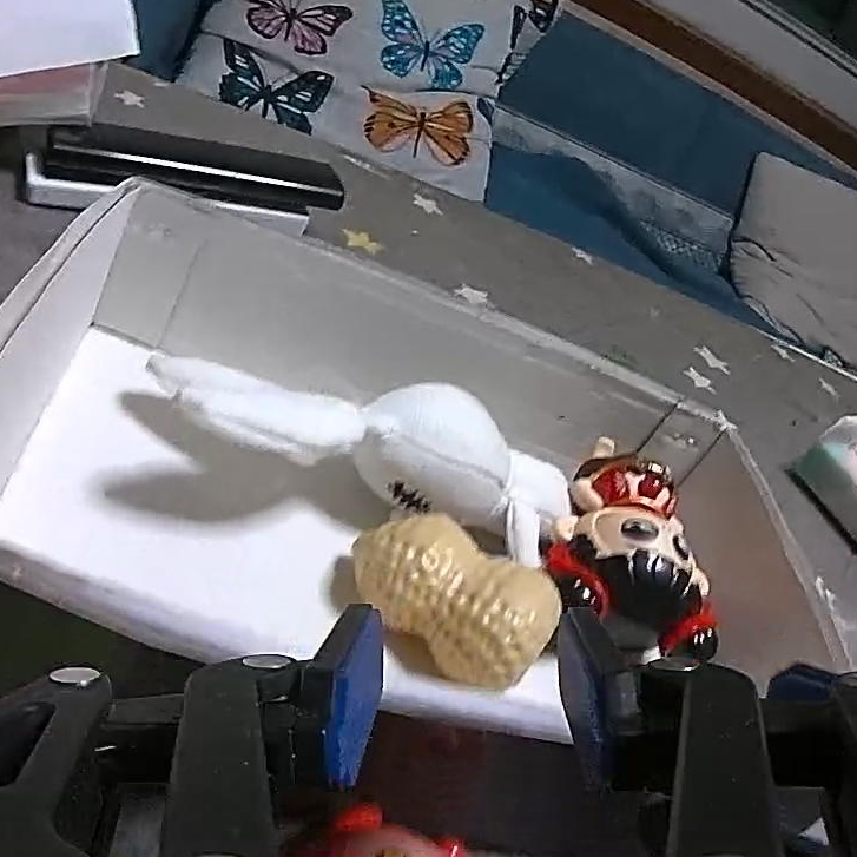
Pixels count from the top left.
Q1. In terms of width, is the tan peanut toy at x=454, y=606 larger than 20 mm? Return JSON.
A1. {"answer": true}

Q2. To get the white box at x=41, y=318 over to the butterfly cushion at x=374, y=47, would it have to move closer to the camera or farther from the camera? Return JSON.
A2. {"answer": "farther"}

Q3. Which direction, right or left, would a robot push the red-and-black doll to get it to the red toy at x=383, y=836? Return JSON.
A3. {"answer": "left"}

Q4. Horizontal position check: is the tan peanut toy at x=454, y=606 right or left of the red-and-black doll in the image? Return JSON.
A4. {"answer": "left"}

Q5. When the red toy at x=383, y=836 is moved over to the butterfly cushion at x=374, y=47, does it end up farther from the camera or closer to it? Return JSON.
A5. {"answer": "farther"}

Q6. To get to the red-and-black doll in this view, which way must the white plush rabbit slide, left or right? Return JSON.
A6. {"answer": "right"}

